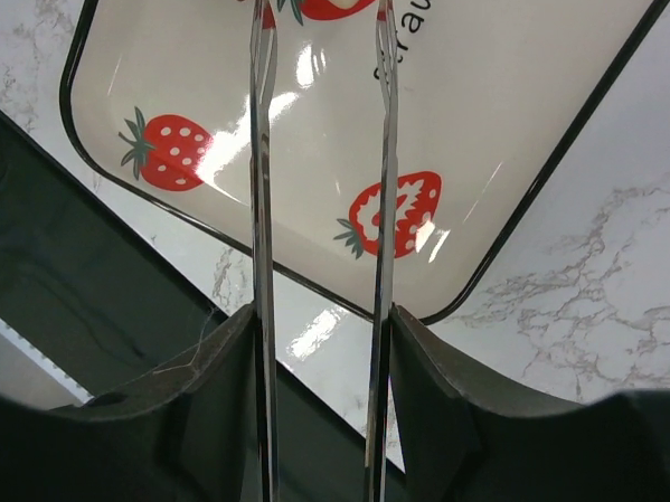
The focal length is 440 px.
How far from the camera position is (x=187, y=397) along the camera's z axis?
0.073 m

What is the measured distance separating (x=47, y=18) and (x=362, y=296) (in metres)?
0.252

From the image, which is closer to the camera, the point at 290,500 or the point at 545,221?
the point at 545,221

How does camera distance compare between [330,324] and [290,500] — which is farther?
[290,500]

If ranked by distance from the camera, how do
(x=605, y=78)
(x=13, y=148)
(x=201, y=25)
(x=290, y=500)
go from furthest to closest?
1. (x=290, y=500)
2. (x=13, y=148)
3. (x=201, y=25)
4. (x=605, y=78)

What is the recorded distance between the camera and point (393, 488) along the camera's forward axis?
0.311 meters

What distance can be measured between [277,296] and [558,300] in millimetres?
174

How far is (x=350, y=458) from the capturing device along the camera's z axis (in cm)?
30.8

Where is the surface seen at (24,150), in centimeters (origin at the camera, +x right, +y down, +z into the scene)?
(-20.1, -6.5, 27.7)

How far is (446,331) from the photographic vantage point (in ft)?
0.915

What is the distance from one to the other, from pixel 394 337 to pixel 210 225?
17.1 centimetres

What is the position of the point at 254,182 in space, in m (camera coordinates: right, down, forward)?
(-0.048, -0.041, 0.262)

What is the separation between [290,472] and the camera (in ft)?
1.031

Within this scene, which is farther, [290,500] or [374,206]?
[290,500]

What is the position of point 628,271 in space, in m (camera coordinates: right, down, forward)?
(0.172, 0.012, 0.257)

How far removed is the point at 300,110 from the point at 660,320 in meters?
0.248

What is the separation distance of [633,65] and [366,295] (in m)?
0.190

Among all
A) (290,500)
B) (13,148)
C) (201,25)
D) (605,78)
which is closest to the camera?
(605,78)

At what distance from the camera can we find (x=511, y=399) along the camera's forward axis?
7.2 centimetres

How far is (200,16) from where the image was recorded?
0.243 meters

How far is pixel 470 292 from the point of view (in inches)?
9.90

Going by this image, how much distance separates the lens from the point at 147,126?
0.858 feet

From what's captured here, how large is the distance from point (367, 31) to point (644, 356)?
25.4cm
